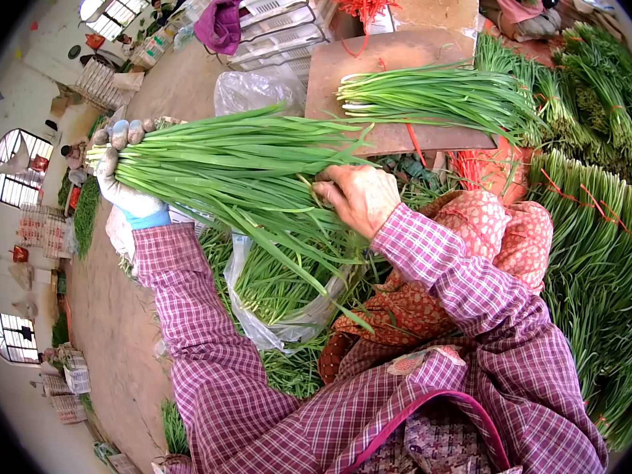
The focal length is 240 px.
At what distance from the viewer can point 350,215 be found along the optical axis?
0.276 metres

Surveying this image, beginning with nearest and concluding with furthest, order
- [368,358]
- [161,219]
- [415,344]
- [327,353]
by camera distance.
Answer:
[161,219] < [415,344] < [368,358] < [327,353]

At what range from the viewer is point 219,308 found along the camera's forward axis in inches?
12.79

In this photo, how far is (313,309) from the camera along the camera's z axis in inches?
23.99

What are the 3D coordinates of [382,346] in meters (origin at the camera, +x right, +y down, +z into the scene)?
(0.119, 0.199, 0.395)

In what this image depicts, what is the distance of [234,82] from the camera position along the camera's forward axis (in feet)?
2.501

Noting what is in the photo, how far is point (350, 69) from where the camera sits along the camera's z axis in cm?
50.4

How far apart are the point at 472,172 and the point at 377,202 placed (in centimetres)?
62.0

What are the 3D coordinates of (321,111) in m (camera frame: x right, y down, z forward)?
(0.009, -0.287, 0.505)

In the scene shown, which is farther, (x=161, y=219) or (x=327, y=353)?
(x=327, y=353)

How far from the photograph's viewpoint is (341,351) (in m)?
0.489

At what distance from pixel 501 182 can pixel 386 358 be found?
706mm

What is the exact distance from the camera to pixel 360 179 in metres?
0.266

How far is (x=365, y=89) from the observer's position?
1.369 feet

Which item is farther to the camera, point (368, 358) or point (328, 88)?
point (328, 88)

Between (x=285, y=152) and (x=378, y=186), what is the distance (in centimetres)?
12.4

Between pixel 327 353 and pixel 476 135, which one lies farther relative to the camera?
pixel 327 353

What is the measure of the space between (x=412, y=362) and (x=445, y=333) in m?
0.142

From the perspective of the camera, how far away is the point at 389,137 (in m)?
0.437

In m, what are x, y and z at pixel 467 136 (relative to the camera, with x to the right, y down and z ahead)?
(0.294, -0.197, 0.377)

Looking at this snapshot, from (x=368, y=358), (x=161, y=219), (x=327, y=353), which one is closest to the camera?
(x=161, y=219)

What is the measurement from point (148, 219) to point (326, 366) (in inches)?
17.43

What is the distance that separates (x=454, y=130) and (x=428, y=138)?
0.063m
